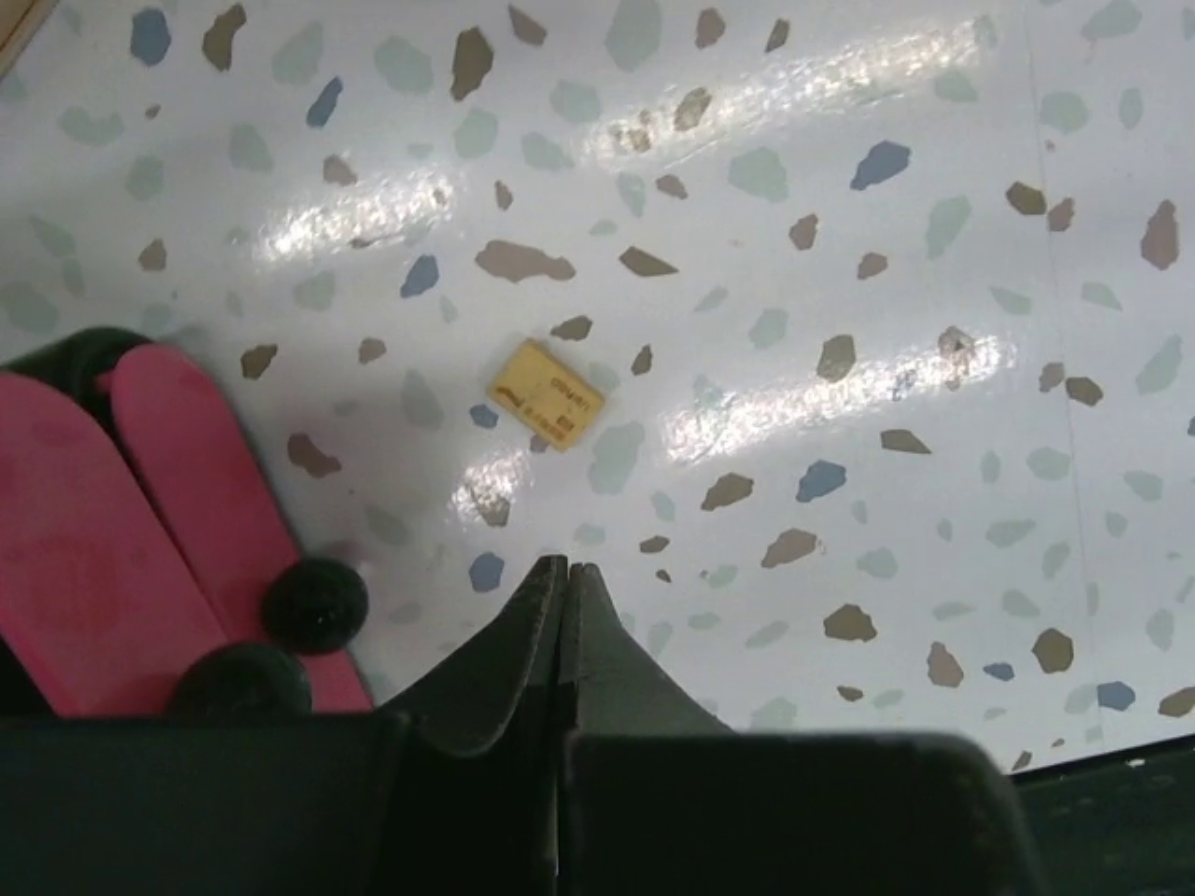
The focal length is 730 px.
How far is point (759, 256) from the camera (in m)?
0.231
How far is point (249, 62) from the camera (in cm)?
21.6
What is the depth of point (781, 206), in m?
0.227
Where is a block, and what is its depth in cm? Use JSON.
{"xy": [546, 392], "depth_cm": 22.9}
